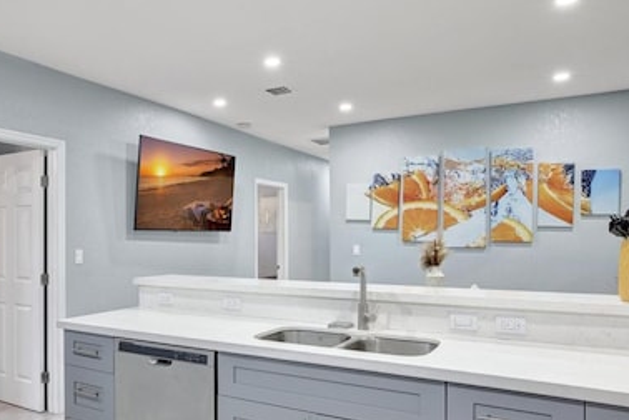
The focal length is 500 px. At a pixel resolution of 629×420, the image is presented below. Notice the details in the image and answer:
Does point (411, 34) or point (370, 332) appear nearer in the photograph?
point (370, 332)

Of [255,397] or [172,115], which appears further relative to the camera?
[172,115]

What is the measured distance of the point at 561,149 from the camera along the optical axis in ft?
16.6

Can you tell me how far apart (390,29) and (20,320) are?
349 centimetres

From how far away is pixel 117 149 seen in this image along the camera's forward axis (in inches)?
168

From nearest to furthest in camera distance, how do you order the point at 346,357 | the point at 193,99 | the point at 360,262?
the point at 346,357 → the point at 193,99 → the point at 360,262

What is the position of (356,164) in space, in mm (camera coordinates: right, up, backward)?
(443, 505, -5880)

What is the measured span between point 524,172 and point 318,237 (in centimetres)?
398

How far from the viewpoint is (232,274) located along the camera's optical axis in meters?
5.85

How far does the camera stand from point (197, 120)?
5.35 metres

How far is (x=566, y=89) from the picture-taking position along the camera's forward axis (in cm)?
480

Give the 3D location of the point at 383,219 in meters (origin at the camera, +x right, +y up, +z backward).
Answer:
(0.72, -0.12, -5.67)

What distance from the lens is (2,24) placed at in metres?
2.90

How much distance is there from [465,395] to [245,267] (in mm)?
4576

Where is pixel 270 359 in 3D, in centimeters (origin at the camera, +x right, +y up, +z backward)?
(-19, -62, -202)

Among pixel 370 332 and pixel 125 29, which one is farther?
pixel 125 29

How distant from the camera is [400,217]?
5.60 meters

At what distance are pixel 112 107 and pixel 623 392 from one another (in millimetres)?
4037

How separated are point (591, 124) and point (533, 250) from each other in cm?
124

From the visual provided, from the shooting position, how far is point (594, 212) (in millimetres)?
4930

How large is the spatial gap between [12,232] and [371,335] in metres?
3.12

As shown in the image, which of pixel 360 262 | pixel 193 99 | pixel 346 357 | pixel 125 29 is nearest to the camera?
pixel 346 357

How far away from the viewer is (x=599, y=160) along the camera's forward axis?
4.96m
